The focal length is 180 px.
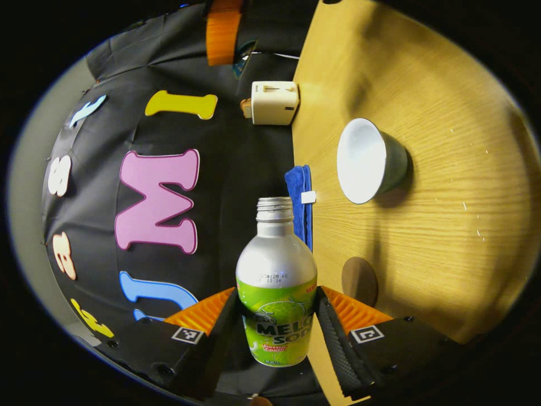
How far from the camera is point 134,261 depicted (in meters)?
0.378

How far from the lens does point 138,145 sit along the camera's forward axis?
0.416 m

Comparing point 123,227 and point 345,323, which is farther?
point 123,227

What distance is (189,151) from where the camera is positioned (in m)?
0.439

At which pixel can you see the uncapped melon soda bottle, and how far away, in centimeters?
[276, 282], 9.6 centimeters

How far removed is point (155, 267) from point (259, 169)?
1.395ft

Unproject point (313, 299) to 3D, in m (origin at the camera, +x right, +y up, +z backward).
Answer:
(0.030, -0.078, -0.110)

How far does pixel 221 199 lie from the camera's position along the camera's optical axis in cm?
46.0

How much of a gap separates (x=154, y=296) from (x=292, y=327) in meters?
0.478

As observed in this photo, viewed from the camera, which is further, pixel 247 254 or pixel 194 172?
pixel 194 172

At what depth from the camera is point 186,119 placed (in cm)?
45.6

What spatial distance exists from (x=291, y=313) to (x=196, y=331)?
0.061m

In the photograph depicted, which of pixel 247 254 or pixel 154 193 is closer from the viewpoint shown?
pixel 247 254

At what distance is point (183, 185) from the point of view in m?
0.424

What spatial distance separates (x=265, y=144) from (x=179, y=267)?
1.504 ft

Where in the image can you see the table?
(440,225)

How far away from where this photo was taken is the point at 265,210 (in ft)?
0.373

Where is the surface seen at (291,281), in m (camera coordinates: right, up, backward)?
(0.012, -0.053, -0.097)

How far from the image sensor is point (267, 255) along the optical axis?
0.105 m

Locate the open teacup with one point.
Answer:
(367, 160)
